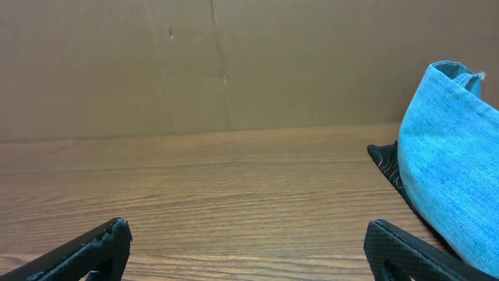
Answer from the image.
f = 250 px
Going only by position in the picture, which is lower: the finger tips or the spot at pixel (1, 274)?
In the picture, the spot at pixel (1, 274) appears lower than the finger tips.
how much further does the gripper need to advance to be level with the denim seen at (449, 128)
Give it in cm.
25.1 cm in the pointing direction.
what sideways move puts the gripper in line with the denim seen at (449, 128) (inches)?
About 10.9 in to the right.
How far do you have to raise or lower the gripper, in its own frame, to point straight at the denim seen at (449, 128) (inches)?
It's 2.3 in down in the gripper's frame.
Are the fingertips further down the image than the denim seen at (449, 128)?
Yes.
